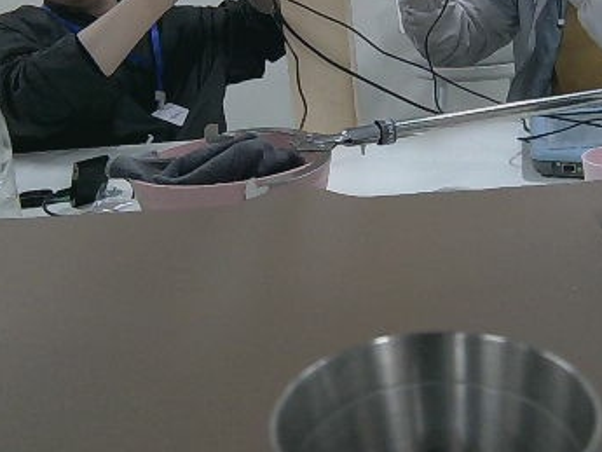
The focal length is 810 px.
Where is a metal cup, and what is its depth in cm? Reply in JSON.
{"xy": [437, 449], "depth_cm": 13.5}
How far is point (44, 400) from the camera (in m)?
0.360
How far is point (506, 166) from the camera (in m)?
1.002
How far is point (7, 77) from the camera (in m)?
1.305
